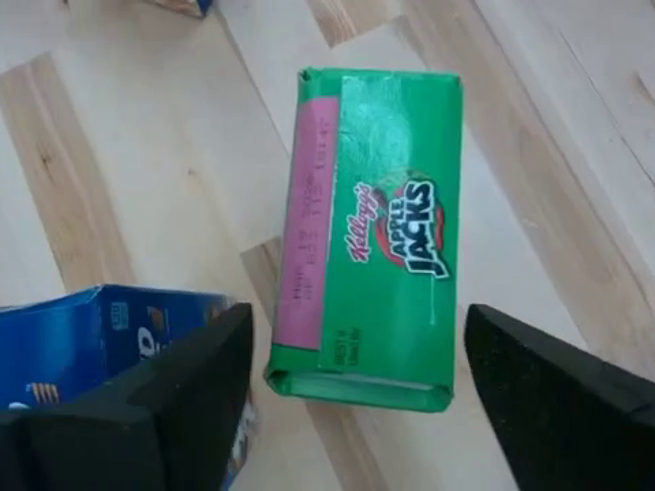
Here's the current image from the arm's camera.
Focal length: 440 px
viewer distance to the surface at [597, 258] (m): 0.206
farther of the blue box at pixel [56, 355] and the surface at [486, 300]: surface at [486, 300]
the surface at [11, 228] or the surface at [370, 383] farther away: surface at [11, 228]
line length the surface at [370, 383] to the blue box at pixel [56, 355] (m): 0.070
how much farther the surface at [536, 167] is than the surface at [438, 375] (m): 0.131
depth of the surface at [332, 469] (m): 0.202
